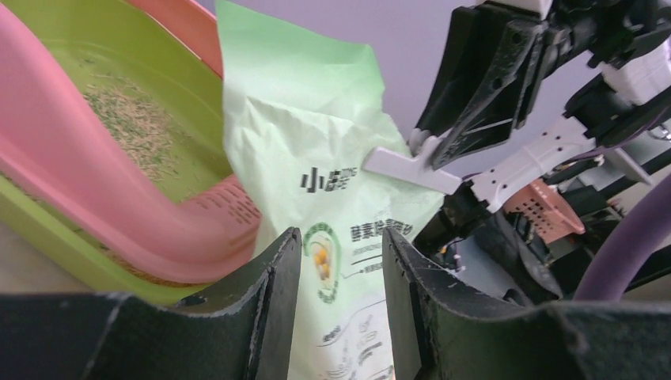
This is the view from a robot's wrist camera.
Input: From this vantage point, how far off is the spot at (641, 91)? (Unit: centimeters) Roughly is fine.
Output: Somewhere near 45 centimeters.
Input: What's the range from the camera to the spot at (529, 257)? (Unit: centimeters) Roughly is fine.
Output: Approximately 87 centimeters.
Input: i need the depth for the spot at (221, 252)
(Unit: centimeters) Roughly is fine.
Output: About 26 centimeters.
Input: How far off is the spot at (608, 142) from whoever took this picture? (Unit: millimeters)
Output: Roughly 512 millimeters from the viewpoint.
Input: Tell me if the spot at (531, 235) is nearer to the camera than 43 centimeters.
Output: No.
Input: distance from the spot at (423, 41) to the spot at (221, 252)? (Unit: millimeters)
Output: Around 692 millimeters, point to point.
